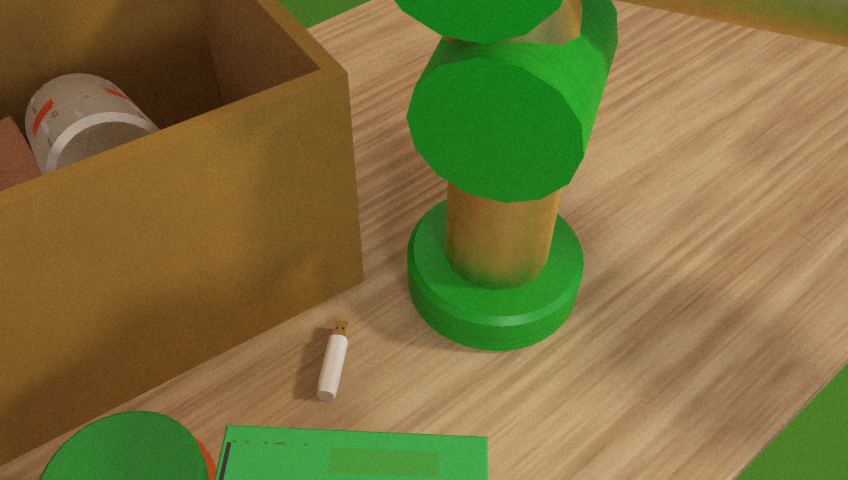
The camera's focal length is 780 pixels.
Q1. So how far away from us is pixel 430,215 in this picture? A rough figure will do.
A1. Roughly 51 centimeters

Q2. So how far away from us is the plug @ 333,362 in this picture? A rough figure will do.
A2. Roughly 46 centimeters

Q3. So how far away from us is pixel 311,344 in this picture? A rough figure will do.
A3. Roughly 48 centimeters

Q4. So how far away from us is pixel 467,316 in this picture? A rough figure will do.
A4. Roughly 46 centimeters

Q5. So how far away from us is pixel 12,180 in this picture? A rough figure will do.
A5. Roughly 45 centimeters

